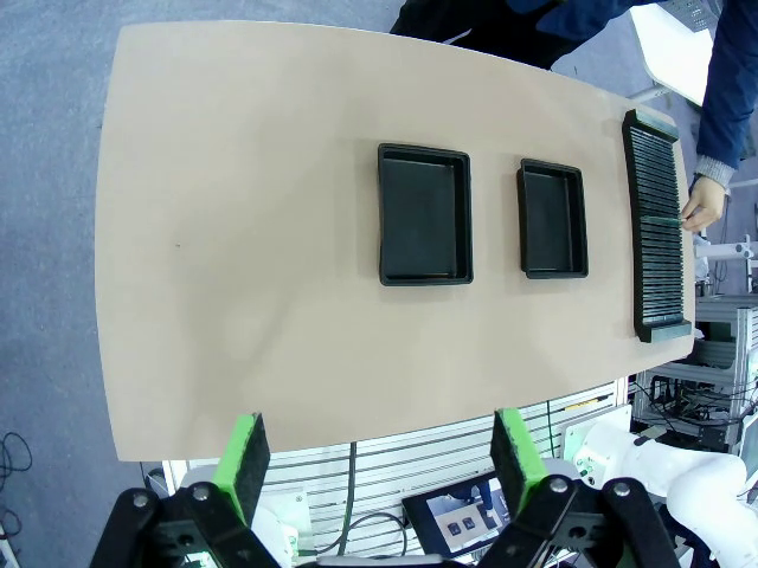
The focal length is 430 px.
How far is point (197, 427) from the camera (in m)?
0.492
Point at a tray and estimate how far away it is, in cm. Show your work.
Location: (424, 182)
Opposite edges: (382, 215), (470, 214)
Size in pixels = √((470 - 382)² + (215 - 214)²) = 88 px
Actual size ≈ 12.7 cm
Distance = focal length · actual size / size in pixels = 430 · 12.7 / 88 = 62.1 cm
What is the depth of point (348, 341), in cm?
56.1
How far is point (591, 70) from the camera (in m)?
1.940
